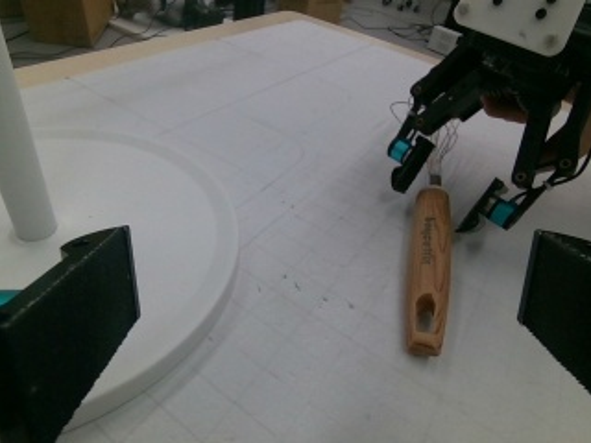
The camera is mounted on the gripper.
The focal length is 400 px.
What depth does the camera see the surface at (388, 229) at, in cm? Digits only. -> 27.1
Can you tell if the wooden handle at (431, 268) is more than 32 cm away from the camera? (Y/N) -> N
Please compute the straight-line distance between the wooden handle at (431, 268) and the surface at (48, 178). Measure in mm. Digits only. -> 229
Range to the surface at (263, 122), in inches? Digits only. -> 14.2
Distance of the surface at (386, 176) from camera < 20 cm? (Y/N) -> N
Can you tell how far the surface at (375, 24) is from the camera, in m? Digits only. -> 2.991
